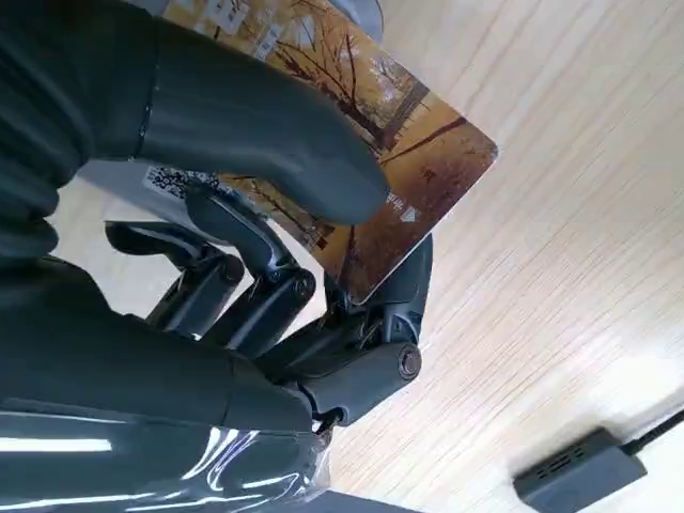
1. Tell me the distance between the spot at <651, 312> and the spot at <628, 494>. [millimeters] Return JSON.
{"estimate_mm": 177}
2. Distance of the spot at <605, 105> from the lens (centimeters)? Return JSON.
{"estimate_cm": 16.1}
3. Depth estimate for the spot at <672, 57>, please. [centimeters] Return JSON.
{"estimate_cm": 15.2}
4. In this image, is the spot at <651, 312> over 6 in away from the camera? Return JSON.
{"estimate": true}
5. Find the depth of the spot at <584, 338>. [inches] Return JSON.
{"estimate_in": 8.9}
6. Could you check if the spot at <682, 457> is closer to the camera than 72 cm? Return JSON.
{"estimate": true}
